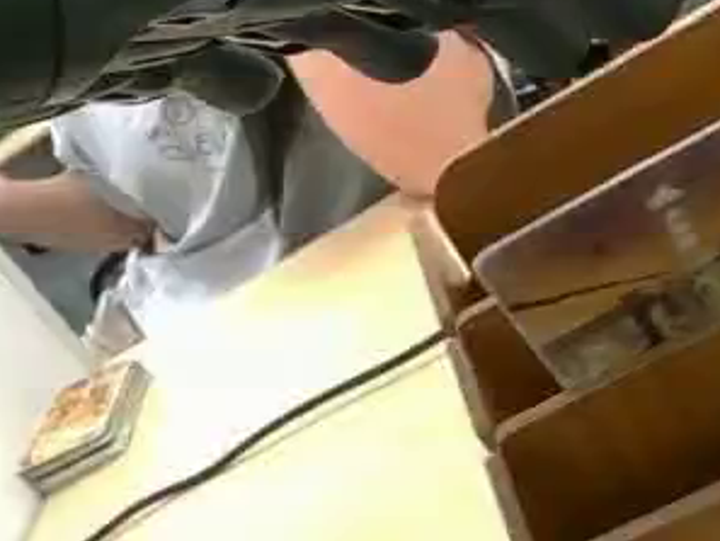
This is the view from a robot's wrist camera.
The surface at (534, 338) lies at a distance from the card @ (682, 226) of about three centimetres.
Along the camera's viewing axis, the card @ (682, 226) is fifteen centimetres out.
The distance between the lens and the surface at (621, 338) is seventeen centimetres.
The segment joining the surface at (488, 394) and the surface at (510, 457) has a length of two centimetres.
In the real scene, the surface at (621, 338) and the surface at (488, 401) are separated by three centimetres, point to point.
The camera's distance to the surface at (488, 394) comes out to nineteen centimetres.
